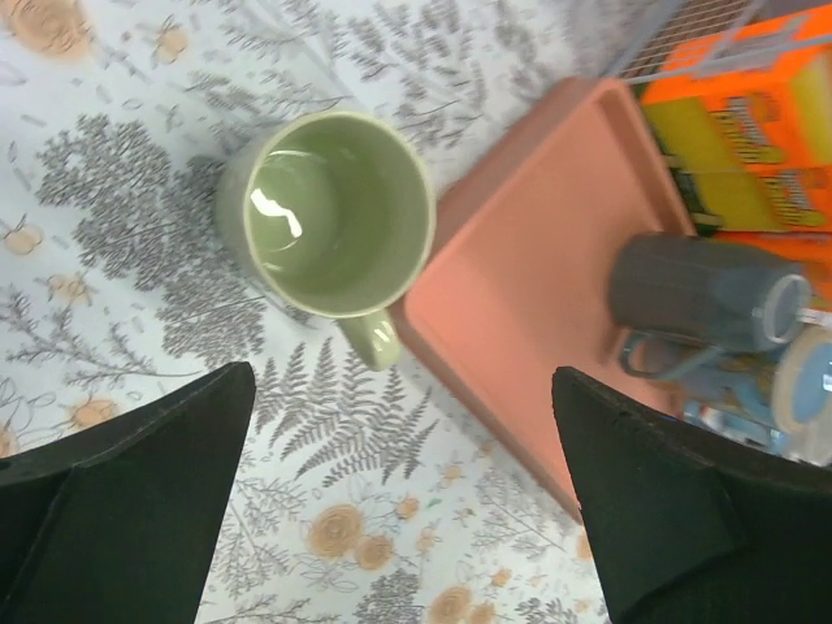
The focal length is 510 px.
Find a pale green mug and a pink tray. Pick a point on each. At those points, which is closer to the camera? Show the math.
Pale green mug: at (332, 216), depth ≈ 29.8 cm
Pink tray: at (533, 313), depth ≈ 37.8 cm
Comparison: 29.8 < 37.8
Answer: pale green mug
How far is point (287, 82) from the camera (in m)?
0.276
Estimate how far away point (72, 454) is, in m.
0.081
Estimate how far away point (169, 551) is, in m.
0.099
